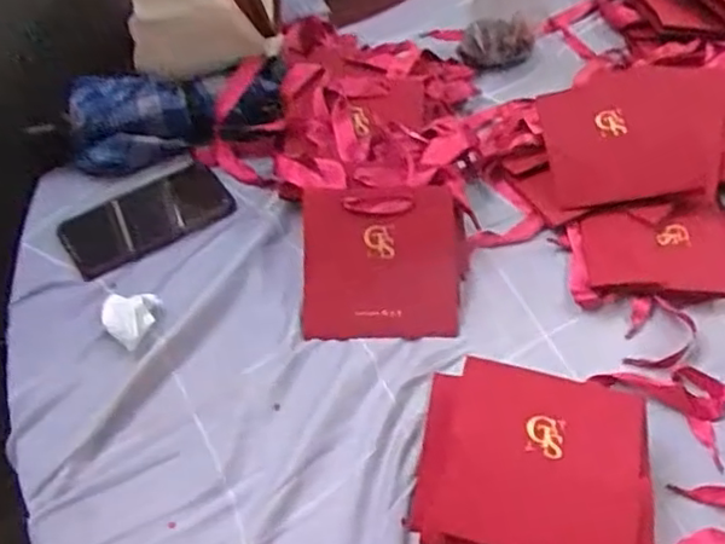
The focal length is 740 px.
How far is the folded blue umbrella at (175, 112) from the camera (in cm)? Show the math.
Edges: (70, 130), (280, 108)
Real span ≈ 22.5 cm
Span in the image = sqrt((280 - 70)^2 + (130 - 108)^2) = 211 px
Depth = focal length * real span / span in the image = 740 * 22.5 / 211 = 78.9 cm
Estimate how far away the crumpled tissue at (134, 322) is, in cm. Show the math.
Edges: (101, 307), (160, 307)
Real span ≈ 5.3 cm
Span in the image = 160 - 101 = 59 px
Depth = focal length * real span / span in the image = 740 * 5.3 / 59 = 66.5 cm
